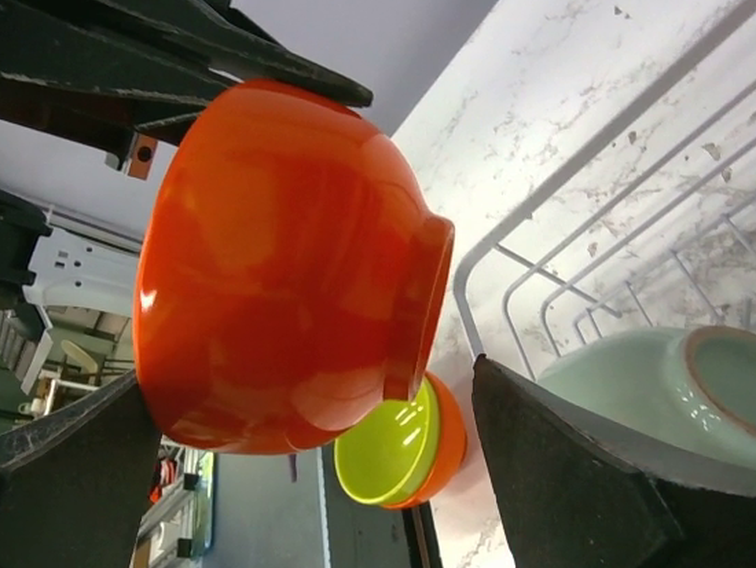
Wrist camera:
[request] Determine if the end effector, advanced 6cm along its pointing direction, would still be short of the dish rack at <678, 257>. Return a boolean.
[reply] true
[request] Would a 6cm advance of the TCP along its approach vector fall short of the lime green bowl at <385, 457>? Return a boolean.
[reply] true
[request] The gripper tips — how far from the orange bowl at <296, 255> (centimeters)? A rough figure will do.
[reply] 5cm
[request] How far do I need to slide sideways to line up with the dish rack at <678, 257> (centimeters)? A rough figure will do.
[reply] right 22cm
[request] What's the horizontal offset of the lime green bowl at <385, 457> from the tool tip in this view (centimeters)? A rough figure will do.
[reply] right 5cm
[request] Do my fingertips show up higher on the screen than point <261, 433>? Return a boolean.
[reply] true
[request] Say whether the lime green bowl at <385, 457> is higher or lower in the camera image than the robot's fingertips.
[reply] lower
